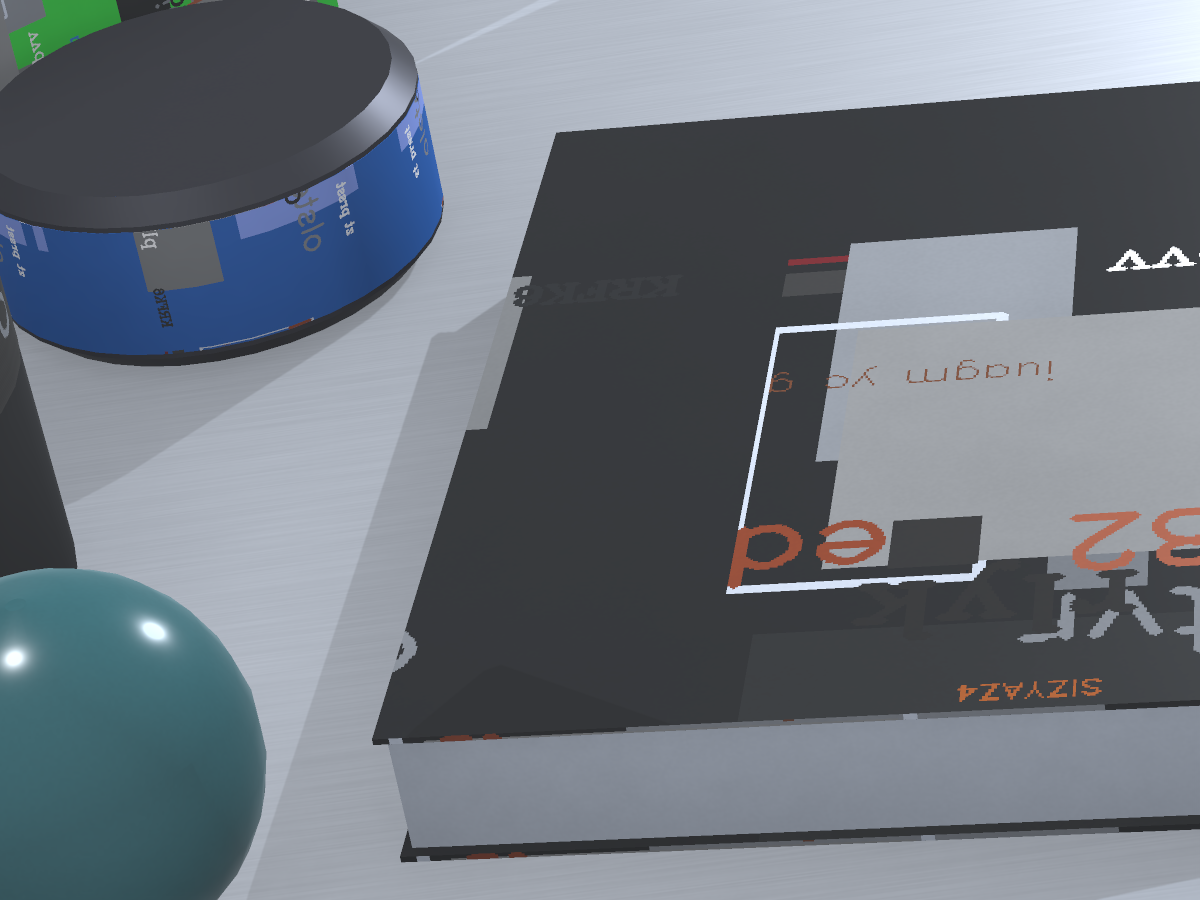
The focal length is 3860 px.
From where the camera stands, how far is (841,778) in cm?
54.2

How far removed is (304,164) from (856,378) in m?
0.122

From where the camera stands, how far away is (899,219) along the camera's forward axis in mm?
650

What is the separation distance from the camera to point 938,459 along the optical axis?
58.5cm

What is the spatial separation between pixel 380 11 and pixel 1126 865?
334 mm

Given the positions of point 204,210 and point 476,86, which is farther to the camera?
point 476,86

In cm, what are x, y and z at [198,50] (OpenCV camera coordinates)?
(-7.5, -7.5, 72.1)

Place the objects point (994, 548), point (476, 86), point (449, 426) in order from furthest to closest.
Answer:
point (476, 86), point (449, 426), point (994, 548)

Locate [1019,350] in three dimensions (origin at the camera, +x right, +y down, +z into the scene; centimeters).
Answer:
(6.6, -1.6, 60.8)

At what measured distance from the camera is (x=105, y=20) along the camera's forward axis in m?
0.744

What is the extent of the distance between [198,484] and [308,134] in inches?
2.73

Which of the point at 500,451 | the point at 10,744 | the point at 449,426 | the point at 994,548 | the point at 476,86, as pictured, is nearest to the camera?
the point at 10,744

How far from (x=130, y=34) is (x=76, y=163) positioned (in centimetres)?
5.1

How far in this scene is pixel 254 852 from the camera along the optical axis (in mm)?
567

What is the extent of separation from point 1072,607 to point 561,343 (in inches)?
4.72

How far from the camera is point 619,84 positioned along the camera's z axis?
2.494ft

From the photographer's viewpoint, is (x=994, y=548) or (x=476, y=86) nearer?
(x=994, y=548)

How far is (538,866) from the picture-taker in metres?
0.553

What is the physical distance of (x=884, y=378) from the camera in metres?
0.608

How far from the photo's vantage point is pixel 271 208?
676mm

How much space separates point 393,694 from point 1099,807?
102 millimetres

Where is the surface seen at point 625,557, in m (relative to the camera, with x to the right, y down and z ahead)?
(0.004, 0.016, 0.577)
